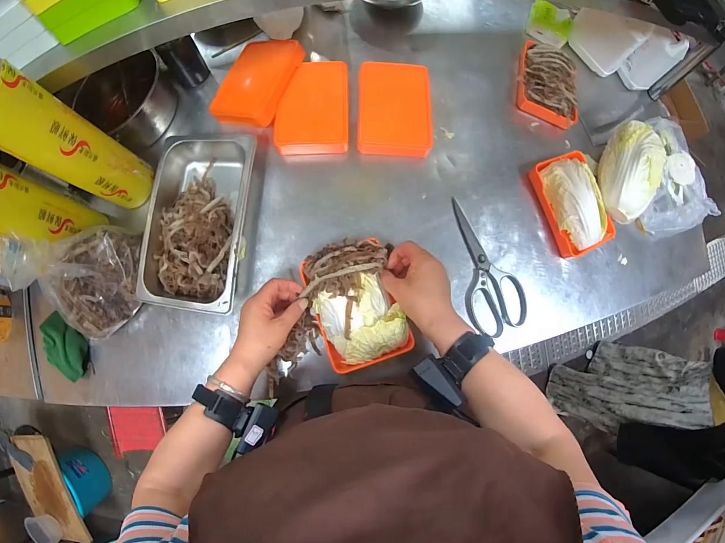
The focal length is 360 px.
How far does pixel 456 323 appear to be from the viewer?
0.428 meters

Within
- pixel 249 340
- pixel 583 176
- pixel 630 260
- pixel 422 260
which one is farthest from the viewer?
pixel 630 260

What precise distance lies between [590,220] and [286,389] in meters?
0.547

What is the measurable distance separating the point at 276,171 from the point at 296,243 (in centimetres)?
12.6

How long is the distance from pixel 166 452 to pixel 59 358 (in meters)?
0.342

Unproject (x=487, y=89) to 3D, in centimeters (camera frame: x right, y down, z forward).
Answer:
(23.5, -33.0, 58.1)

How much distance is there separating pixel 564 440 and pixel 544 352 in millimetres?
1178

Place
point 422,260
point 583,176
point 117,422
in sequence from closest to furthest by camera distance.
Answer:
point 422,260 → point 583,176 → point 117,422

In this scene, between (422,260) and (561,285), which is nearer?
(422,260)

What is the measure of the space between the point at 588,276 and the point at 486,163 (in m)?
0.270

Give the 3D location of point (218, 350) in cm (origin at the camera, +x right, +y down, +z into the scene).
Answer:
(-21.6, 12.2, 51.4)

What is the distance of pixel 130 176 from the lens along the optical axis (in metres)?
0.457

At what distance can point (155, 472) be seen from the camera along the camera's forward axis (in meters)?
0.294

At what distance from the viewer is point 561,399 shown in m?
1.161

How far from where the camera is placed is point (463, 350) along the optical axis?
39.6 cm

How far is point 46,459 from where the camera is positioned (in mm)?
787

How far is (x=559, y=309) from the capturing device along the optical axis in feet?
1.763

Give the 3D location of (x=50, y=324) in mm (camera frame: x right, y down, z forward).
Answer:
(-531, 103, 449)

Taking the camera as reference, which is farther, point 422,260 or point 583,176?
point 583,176

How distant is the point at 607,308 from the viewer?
54.9 centimetres

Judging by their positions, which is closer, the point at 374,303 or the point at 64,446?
the point at 374,303

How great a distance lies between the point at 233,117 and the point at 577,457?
24.53 inches

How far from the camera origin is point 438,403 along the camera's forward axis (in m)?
0.409
